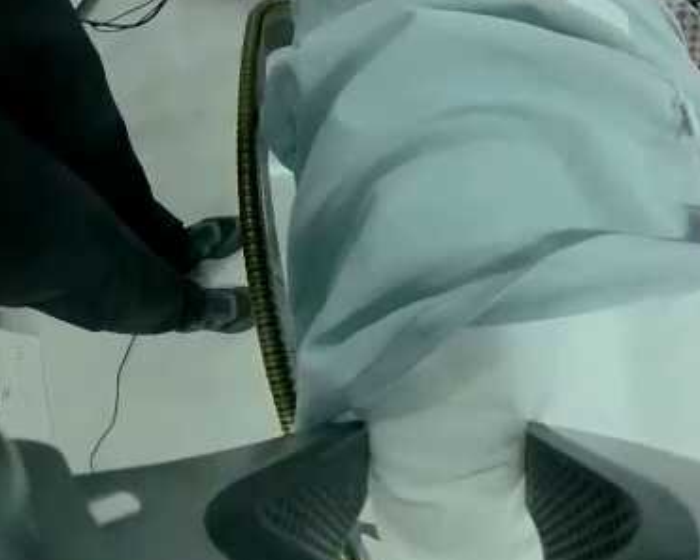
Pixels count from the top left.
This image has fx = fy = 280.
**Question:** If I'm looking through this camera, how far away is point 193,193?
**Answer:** Depth: 36.1 in.

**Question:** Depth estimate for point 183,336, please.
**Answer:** Depth: 33.4 in.

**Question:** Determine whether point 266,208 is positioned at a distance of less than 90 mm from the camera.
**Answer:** Nope.

